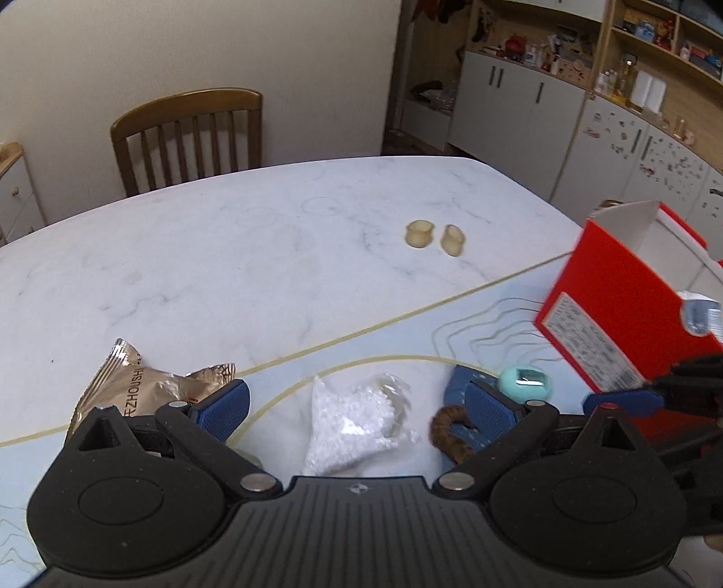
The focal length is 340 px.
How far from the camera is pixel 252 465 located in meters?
0.067

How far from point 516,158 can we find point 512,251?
6.673 ft

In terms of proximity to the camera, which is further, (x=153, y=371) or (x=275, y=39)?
(x=275, y=39)

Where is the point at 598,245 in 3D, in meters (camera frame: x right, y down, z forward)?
(0.167, -0.039, 0.190)

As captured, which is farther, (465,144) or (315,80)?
(465,144)

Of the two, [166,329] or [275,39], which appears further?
[275,39]

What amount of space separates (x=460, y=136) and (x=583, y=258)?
98.32 inches

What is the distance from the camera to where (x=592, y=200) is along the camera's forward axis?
156.2 centimetres

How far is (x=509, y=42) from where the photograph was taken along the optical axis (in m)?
1.785

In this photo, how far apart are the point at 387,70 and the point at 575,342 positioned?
1.210 meters

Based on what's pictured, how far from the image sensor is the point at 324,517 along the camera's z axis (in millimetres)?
50

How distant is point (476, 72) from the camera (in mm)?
1904

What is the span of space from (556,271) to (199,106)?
0.948m

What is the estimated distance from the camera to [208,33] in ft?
2.200

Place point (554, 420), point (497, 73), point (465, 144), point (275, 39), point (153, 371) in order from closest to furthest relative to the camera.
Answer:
point (554, 420)
point (153, 371)
point (275, 39)
point (497, 73)
point (465, 144)

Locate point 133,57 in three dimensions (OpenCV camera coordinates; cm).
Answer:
(-62.8, -68.2, 59.8)

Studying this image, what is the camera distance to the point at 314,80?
3.122ft

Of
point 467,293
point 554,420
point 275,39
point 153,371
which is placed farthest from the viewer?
point 275,39

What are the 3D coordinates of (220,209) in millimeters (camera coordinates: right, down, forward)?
(-151, -101, 342)

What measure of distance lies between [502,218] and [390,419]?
12.50 inches

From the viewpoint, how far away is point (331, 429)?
0.565 feet

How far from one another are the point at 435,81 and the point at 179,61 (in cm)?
247.8

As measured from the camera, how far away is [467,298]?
0.282 metres
